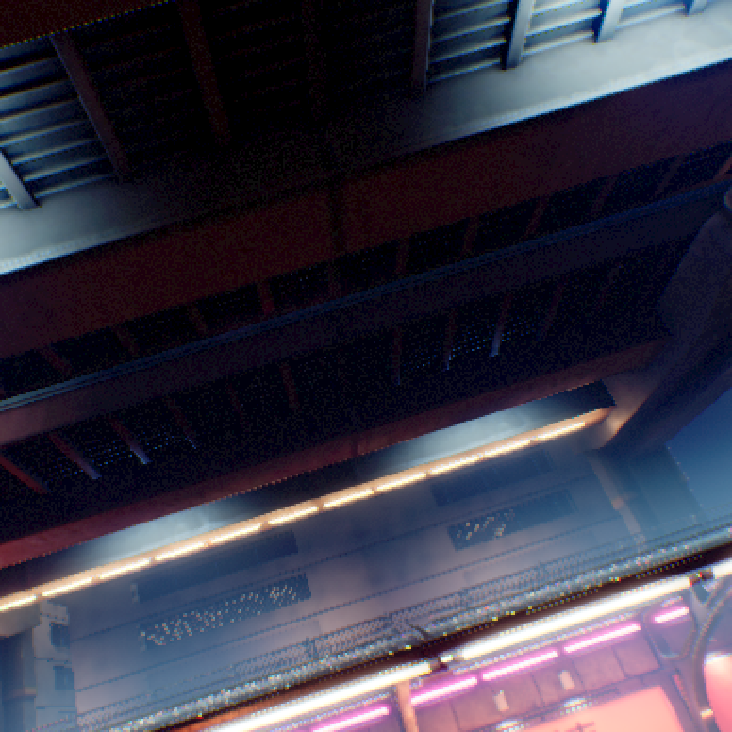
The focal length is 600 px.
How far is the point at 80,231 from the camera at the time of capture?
9.78m

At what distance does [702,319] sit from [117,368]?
59.2ft

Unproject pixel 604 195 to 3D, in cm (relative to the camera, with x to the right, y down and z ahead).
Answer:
(584, -420, 1601)

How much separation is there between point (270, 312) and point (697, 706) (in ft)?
47.3

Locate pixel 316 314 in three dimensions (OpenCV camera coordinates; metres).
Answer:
(-1.57, -1.51, 18.18)

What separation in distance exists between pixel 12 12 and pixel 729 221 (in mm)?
18316

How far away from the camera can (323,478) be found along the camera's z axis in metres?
24.9

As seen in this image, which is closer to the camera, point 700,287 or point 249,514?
point 700,287

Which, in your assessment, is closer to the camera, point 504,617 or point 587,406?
point 504,617

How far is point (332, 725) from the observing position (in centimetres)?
1554

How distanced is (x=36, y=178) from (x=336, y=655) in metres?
8.97

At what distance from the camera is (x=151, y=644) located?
37.0m

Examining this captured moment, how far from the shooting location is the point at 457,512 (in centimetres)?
4031

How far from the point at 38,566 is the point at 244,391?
42.0ft

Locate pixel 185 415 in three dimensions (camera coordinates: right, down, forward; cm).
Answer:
(-562, 158, 1813)

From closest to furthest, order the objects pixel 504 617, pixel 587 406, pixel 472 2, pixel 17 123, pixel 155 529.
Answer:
pixel 504 617 → pixel 17 123 → pixel 472 2 → pixel 155 529 → pixel 587 406

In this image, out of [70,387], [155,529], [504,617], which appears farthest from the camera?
[155,529]

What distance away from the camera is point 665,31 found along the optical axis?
11.7 m

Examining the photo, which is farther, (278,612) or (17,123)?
(278,612)

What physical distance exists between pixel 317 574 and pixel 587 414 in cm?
2059

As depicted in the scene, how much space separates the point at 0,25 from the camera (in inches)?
259

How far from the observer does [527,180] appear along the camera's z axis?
1213cm

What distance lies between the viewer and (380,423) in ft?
66.2
